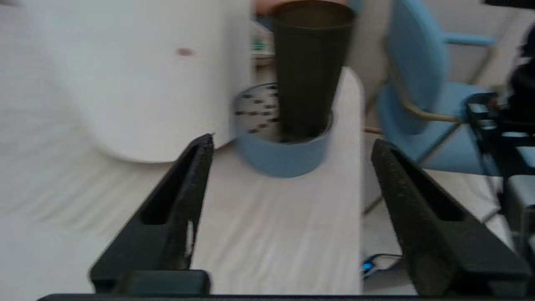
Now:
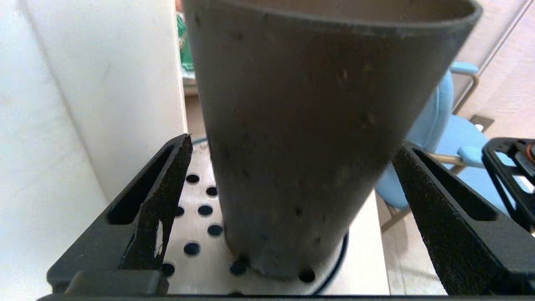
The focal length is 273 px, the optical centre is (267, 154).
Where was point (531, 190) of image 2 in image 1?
[489, 129]
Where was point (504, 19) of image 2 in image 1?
out of view
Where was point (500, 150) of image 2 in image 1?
[473, 103]
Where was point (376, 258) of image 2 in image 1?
[356, 150]
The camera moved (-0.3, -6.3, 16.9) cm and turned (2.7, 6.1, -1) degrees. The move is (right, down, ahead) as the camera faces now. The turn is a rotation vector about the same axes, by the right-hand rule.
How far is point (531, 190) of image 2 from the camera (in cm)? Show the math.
Match in image 1: (489, 129)
Lens distortion: small
Without the rotation = (489, 129) rotated by (-2.7, -6.1, 1) degrees = (444, 147)
Disparity in x = 444 - 531 = -87 px
Pixels from centre = 444 - 267 = 177 px
Depth = (focal length * move right - pixels from centre * move ahead) / disparity = (273 * (-0.3) - 177 * 16.9) / (-87) = (-81.9 - 2991.3) / (-87) = -3073.2 / (-87) = 35.3 cm
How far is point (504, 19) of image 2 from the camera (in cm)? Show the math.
Match in image 1: out of view, so can't triangulate
Depth ≈ 88.8 cm
